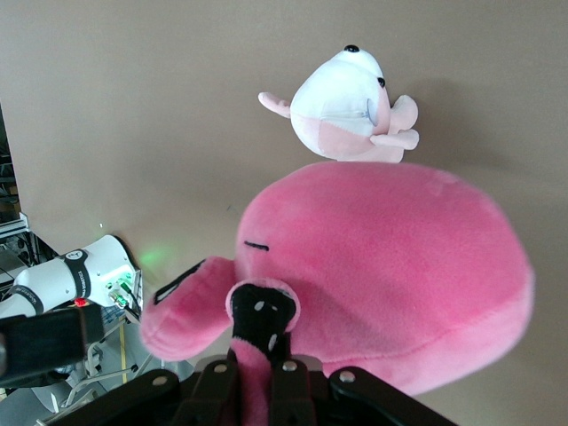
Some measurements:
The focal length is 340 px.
object width the ear at (184, 317):
48 mm.
estimated depth of the ear at (184, 317):
158 mm.
